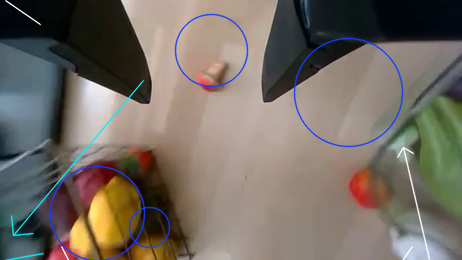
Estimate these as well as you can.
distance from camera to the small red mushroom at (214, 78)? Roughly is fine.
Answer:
25 cm
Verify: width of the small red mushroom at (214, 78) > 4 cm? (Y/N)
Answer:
N
